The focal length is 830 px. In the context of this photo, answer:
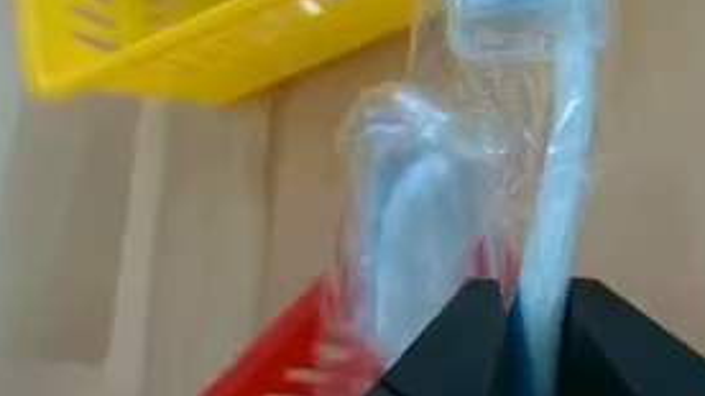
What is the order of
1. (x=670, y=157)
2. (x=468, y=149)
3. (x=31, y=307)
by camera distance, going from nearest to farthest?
(x=468, y=149)
(x=670, y=157)
(x=31, y=307)

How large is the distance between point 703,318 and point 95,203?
0.167 meters

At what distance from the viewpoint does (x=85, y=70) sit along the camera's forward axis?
0.587ft

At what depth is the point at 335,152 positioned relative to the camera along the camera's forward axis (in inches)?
8.55

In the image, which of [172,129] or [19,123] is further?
[19,123]

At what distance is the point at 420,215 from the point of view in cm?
12.5

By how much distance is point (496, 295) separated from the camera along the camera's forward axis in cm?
9.9

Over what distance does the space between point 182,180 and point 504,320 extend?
0.519 feet

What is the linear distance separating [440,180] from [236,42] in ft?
0.251

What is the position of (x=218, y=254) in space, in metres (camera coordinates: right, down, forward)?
(-0.035, 0.015, 0.226)

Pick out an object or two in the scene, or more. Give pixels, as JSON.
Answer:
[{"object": "clear-wrapped toothbrush", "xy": [524, 8]}]

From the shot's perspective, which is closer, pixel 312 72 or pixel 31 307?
pixel 312 72

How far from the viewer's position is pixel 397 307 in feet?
0.417

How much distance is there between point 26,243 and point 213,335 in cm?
6.9

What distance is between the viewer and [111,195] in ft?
0.798

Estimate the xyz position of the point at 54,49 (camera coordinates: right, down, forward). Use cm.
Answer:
(-6.6, -3.4, 19.4)

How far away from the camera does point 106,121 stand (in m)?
0.249

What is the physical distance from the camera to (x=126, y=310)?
23.4 cm
